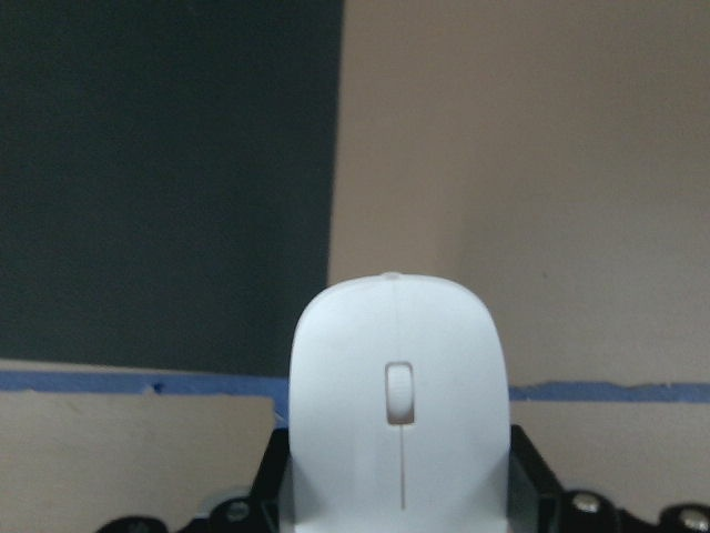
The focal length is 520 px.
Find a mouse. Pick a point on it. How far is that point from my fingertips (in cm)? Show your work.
Where the fingertips would meet: at (395, 452), depth ≈ 16.0 cm
Mouse: at (401, 413), depth ≈ 13.4 cm
Forward = object depth - fingertip depth = 13.4 - 16.0 = -2.6 cm
Right of the fingertips ≈ 0.0 cm
Down from the fingertips ≈ -1.9 cm
Straight-line distance = sqrt(forward^2 + right^2 + down^2) = sqrt((-2.6)^2 + 0.0^2 + (-1.9)^2) = 3.2 cm
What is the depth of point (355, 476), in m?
0.134
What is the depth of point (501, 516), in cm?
13.8
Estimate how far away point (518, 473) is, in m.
0.130
